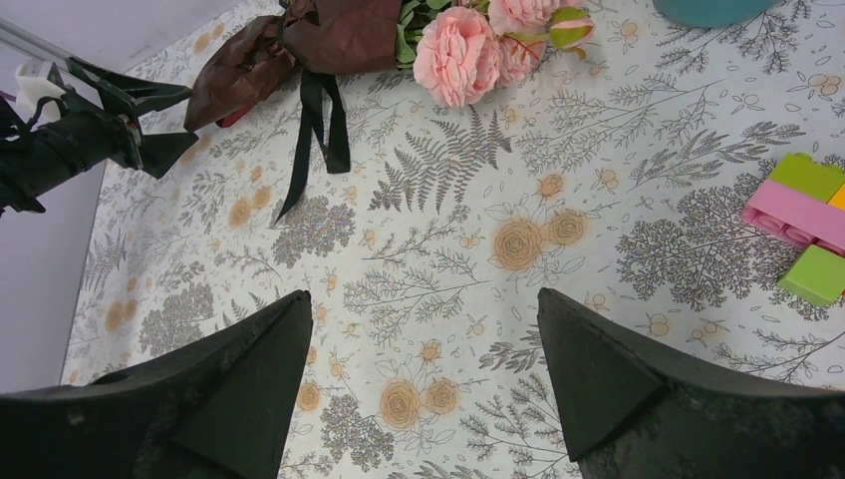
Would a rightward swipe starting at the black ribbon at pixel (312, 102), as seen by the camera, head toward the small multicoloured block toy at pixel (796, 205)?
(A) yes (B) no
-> (A) yes
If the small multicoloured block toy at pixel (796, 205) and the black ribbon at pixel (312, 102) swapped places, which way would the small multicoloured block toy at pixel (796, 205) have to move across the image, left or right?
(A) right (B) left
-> (B) left
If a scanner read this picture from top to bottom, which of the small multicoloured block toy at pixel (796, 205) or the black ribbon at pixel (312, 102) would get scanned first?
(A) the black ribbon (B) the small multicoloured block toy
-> (A) the black ribbon
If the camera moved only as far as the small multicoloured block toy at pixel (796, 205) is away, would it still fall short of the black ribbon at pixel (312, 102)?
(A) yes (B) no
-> (A) yes
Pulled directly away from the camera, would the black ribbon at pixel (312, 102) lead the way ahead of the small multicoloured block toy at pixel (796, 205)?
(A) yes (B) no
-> (A) yes
